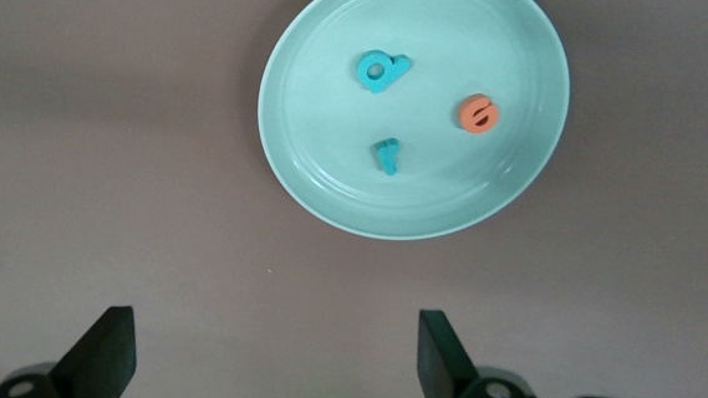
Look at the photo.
the blue plate at <472, 31> separation from fingertips: 0.219m
